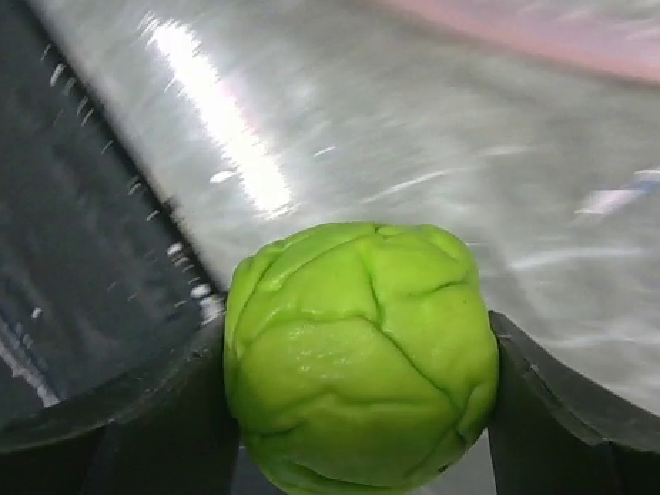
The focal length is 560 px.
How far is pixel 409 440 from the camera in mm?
108

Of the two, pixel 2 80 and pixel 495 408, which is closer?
pixel 495 408

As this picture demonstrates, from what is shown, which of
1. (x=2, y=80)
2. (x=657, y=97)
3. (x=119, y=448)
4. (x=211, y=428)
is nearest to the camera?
(x=119, y=448)

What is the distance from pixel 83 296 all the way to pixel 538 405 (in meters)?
0.15

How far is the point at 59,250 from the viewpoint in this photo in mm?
190

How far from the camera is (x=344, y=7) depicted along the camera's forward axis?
0.17 meters

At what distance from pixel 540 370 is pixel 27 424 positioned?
81 millimetres

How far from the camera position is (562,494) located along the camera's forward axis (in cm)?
7.4

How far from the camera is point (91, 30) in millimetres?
183

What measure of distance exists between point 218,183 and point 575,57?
0.12 metres

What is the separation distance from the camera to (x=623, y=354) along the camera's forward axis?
0.563ft

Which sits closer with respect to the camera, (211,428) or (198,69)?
(211,428)

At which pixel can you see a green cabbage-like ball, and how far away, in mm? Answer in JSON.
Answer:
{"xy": [362, 363], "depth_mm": 108}

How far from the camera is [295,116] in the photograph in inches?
6.97

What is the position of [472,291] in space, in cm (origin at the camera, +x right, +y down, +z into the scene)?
(3.2, 1.0, 12.3)

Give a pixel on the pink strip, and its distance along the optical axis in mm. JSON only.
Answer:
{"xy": [603, 16], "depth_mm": 161}

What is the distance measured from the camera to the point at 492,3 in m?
0.17

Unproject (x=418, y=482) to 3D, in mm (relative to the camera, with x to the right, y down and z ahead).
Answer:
(19, 50, 116)

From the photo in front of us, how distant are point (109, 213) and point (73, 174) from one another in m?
0.02
